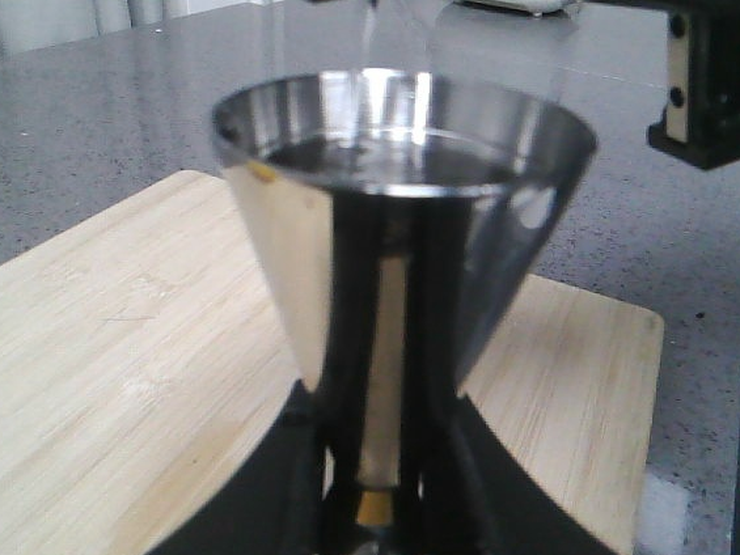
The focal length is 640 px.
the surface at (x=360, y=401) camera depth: 0.083 m.
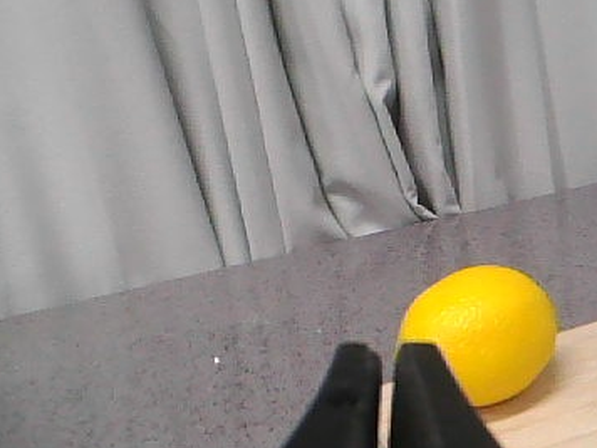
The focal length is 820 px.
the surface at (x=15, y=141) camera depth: 0.740 m.
